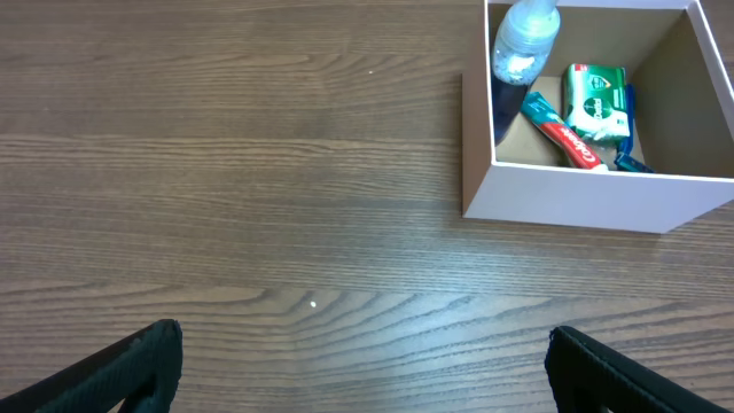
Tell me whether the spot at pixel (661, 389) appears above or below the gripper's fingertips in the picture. below
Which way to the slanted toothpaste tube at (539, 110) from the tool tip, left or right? right
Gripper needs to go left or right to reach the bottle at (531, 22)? right
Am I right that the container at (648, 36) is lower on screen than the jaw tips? no
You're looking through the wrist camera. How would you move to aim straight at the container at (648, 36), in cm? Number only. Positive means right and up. (27.3, 6.5)
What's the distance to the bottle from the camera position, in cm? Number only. 28.1
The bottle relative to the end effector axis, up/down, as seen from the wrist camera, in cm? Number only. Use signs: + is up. 7.5
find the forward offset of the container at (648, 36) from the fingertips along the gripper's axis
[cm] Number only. 32.7
